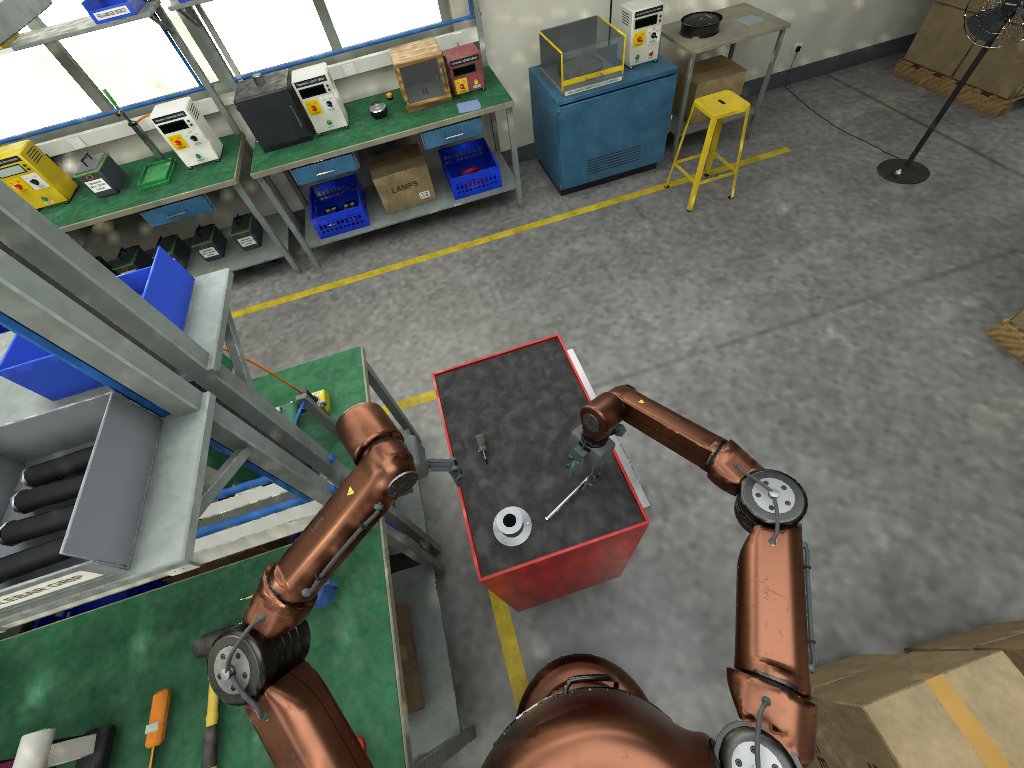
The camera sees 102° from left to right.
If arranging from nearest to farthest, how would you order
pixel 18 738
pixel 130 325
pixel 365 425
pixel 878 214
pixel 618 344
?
pixel 365 425
pixel 130 325
pixel 18 738
pixel 618 344
pixel 878 214

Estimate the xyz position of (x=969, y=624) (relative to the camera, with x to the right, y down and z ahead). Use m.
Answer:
(1.792, 0.942, 1.626)

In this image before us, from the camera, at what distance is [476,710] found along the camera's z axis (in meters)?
1.675

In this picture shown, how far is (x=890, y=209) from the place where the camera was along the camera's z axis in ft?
9.589

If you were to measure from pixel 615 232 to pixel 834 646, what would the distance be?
271.0 centimetres

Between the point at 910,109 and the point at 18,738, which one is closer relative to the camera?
the point at 18,738

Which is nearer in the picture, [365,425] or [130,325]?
[365,425]

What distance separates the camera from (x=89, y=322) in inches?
20.98

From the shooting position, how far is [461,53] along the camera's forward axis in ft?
9.086

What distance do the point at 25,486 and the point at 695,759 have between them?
1044 mm

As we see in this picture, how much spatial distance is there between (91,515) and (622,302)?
2672 mm

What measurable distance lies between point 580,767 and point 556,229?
10.623 ft

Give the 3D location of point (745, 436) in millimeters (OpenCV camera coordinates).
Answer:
(1213, 273, 2156)

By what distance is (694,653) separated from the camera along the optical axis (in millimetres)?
1687

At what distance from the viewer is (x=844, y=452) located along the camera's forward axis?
80.62 inches

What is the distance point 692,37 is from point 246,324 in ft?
12.783

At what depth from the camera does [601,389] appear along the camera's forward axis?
2420 mm

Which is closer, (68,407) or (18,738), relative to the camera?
(68,407)

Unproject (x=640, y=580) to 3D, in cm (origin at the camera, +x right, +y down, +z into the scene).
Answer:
(57.4, 87.8, 185.5)

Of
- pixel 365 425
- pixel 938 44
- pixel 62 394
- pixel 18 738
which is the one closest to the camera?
pixel 365 425

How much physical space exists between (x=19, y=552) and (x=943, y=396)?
3285 mm

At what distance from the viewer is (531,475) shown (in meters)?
1.182

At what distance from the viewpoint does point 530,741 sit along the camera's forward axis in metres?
0.564
